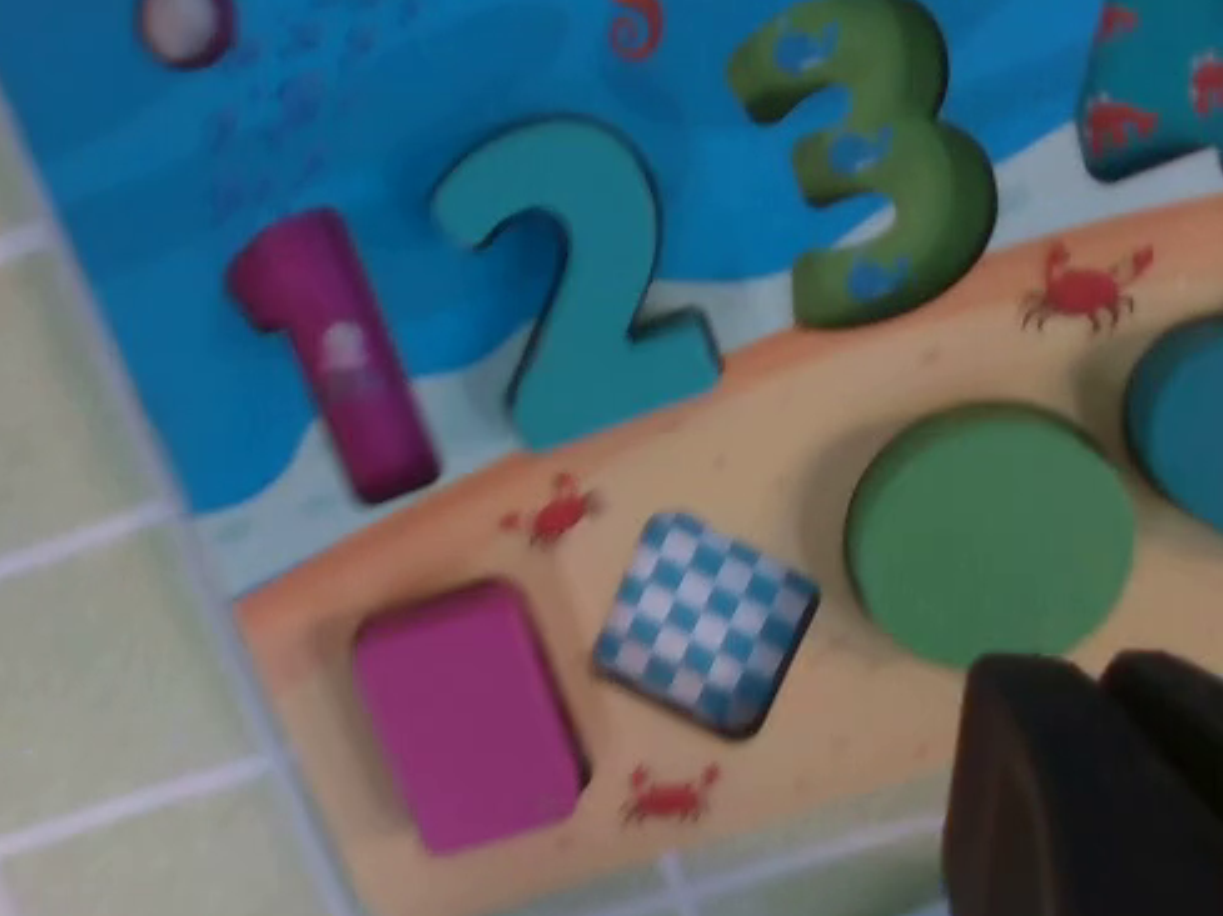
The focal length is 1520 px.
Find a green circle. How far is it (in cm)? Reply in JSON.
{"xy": [986, 534], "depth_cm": 19.2}
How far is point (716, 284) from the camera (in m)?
0.19
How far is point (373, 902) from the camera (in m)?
0.22
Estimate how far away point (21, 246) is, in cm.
20.4
